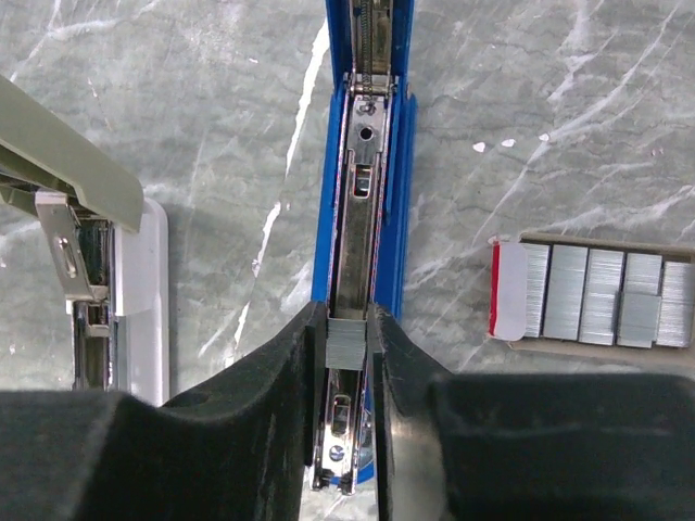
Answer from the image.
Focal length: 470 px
Input: Please report the distance between the lens and the blue stapler at 375,183. (in centimeters)
Output: 15.4
Input: Can you measure the blue stapler at 375,183 to the surface at 260,471? (in centimeters)
Output: 10.2
Input: Farther one, the surface at 667,39 or the surface at 63,317?
Output: surface at 63,317
